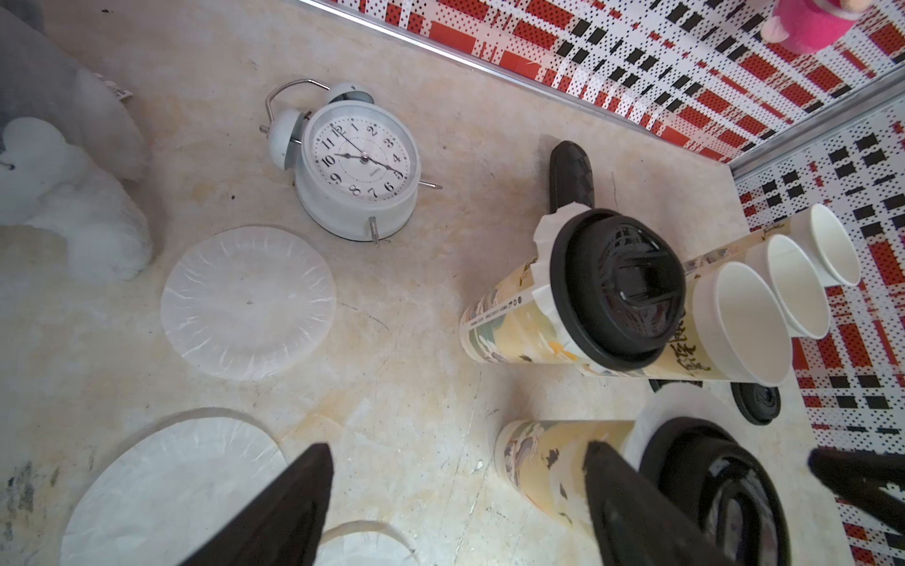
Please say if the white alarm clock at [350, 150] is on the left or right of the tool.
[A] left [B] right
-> [A] left
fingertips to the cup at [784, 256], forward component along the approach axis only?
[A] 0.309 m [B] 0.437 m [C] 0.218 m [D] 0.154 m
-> [C] 0.218 m
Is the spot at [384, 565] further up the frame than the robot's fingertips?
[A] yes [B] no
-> [B] no
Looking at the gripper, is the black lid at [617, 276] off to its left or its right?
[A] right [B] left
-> [A] right
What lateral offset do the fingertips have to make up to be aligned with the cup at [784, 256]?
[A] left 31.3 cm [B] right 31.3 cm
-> [B] right 31.3 cm
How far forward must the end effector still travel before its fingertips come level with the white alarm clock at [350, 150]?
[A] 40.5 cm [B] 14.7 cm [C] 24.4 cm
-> [C] 24.4 cm
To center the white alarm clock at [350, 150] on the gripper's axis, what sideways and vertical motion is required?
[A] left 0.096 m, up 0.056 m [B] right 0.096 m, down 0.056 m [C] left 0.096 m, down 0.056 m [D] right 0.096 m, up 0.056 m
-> [A] left 0.096 m, up 0.056 m
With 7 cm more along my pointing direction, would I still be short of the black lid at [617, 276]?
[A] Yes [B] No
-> [A] Yes
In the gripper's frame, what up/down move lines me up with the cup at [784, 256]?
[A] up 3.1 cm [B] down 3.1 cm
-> [B] down 3.1 cm
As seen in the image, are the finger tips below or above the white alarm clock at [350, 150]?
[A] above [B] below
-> [B] below
